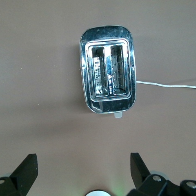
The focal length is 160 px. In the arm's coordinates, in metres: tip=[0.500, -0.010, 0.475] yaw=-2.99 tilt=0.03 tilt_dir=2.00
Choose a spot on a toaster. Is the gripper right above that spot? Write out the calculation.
Toaster: at (107, 75)
Spot straight below the gripper: (88, 103)
Offset right in the image ~ 0.056 m
Offset up in the image ~ 0.081 m
Image right, in the arm's axes = (cos(yaw), sin(yaw)) = (cos(-2.99), sin(-2.99)) = (-0.989, -0.151)
Image up, in the arm's axes = (-sin(yaw), cos(yaw)) = (0.151, -0.989)
Move = offset right * image right + offset up * image up = 0.056 * (-0.989, -0.151) + 0.081 * (0.151, -0.989) = (-0.043, -0.089) m
Goal = tip + move = (0.500, -0.010) + (-0.043, -0.089) = (0.457, -0.099) m
Distance to move = sqrt((-0.043)**2 + (-0.089)**2) = 0.099 m
Lined up (within 0.02 m)? 0.099 >= 0.02, so no
